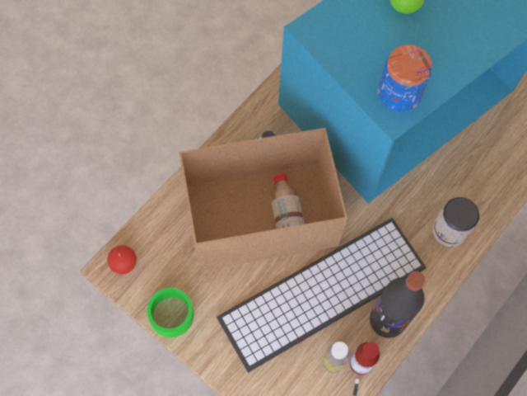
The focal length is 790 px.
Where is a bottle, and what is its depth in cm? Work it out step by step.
Pixel: (335, 357)
Edge pixels: (325, 352), (346, 362)
Apparent size = √((346 - 325)² + (362 - 352)²) = 23 px
Physical size ≈ 4.3 cm
Depth = focal length · physical size / apparent size = 790 · 4.3 / 23 = 147.7 cm
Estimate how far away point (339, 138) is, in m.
1.64
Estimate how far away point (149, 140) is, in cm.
263.1
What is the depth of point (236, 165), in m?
1.69
